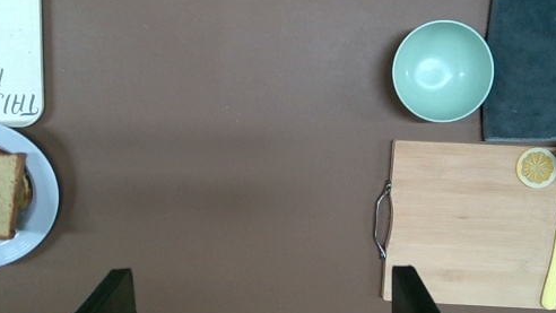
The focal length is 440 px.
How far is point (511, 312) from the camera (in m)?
0.638
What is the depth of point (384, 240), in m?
0.634
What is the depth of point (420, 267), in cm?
63.0
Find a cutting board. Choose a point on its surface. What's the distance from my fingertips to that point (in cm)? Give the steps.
Where the fingertips would meet: at (264, 274), depth ≈ 16.4 cm
Cutting board: at (475, 231), depth ≈ 62.5 cm
Ahead = object depth - fingertip depth = 62.5 - 16.4 = 46.1 cm
Right of the fingertips ≈ 27.2 cm
Down from the fingertips ≈ 10.7 cm
Distance = sqrt(ahead^2 + right^2 + down^2) = sqrt(46.1^2 + 27.2^2 + 10.7^2) = 54.6 cm
